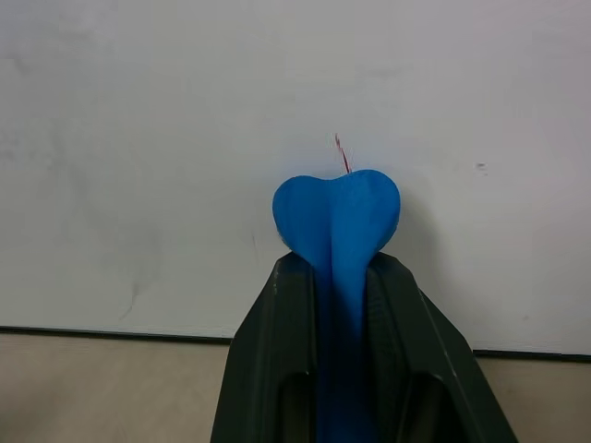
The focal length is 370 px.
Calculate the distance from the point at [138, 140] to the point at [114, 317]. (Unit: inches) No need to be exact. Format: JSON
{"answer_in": 3}

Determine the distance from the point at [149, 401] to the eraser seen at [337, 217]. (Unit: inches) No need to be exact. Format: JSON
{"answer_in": 4}

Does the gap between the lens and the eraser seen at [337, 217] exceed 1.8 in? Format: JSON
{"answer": true}

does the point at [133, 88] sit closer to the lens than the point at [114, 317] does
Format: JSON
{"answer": true}

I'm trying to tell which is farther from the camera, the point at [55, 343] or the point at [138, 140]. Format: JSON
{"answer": "point at [55, 343]"}

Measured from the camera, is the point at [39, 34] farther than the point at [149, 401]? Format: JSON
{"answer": false}

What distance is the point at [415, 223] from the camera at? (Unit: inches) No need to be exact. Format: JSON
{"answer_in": 4}

